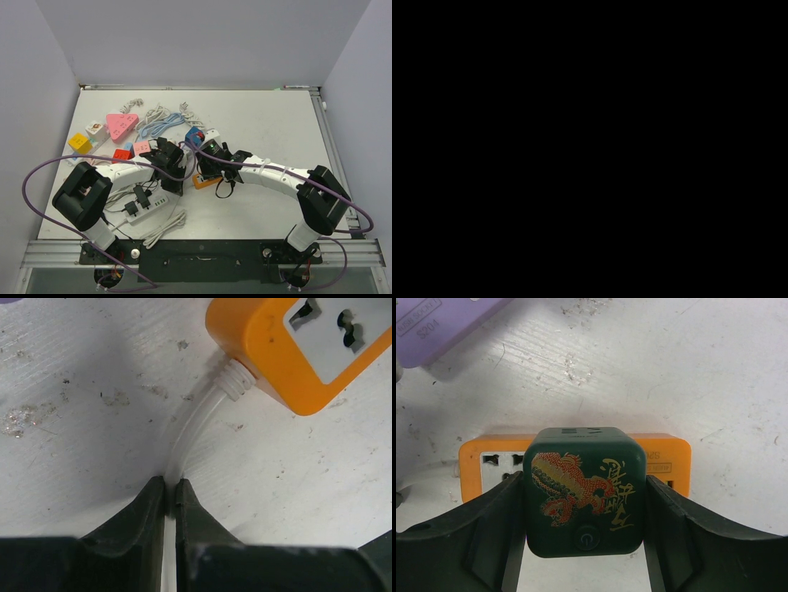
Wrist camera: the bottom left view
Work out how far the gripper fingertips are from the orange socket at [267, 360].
76 mm away.
